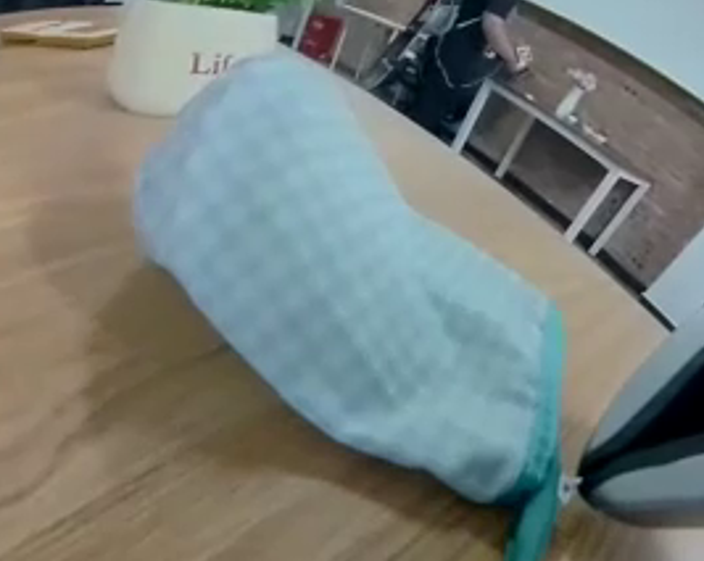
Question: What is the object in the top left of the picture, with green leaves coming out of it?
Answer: A white plant pot

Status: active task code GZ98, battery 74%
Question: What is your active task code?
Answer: GZ98

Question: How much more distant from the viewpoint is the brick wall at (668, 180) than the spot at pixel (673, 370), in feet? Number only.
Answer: 7.9

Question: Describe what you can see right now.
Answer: A light blue checked oven mitt with a teal edge lies on a wooden table by a white plant pot, with a person standing near another table and a brick wall in the background.

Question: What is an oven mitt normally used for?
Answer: Protecting hands from hot cookware

